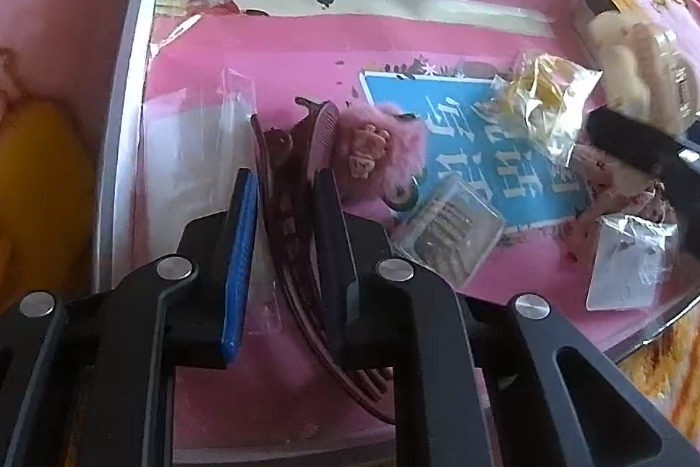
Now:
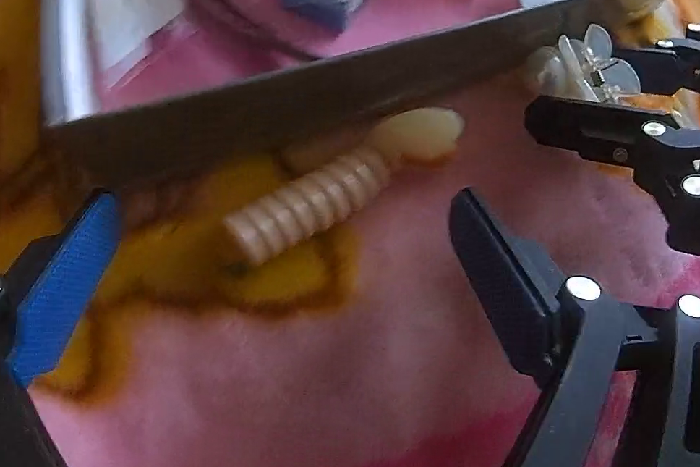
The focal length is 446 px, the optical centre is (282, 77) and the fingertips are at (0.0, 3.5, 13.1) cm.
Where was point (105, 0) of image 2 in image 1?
[164, 213]
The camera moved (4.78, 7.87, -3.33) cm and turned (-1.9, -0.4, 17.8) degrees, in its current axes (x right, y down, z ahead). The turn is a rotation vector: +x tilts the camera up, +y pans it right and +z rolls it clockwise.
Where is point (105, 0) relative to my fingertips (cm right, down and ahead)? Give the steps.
Same point in image 1: (164, 213)
Lens distortion: small
With the camera's turn undone = (164, 213) rotated by (1.9, 0.4, -17.8) degrees = (213, 226)
Shift in y = 226 − 0 = 226 px
Pixels from centre = 226 − 77 = 149 px
Depth = (focal length × move down − pixels from centre × move ahead) ÷ shift = (446 × 7.87 − 149 × (-3.33)) ÷ 226 = (3510.02 − (-496.17)) ÷ 226 = 4006.19 ÷ 226 = 17.7 cm
Right of the camera ≈ -7.5 cm
Down from the camera ≈ -3.3 cm
From the fingertips = (right, down, depth) − fingertips = (-7.5, -3.3, 17.7) − (0.0, 3.5, 13.1) = (-7.5, -6.8, 4.6) cm
Between the fingers? no
